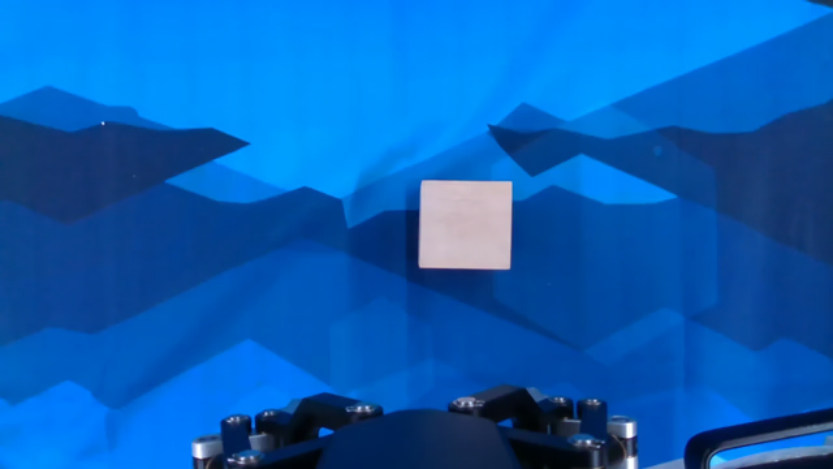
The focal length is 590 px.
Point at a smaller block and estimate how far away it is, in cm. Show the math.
Pixel: (464, 206)
Edge pixels: (419, 225), (510, 225)
Apparent size = 510 - 419 = 91 px
Physical size ≈ 6.1 cm
Distance from the camera = focal length * physical size / apparent size = 590 * 6.1 / 91 = 39.5 cm
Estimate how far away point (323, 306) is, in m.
0.45
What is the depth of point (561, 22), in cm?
44.4
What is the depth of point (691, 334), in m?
0.45
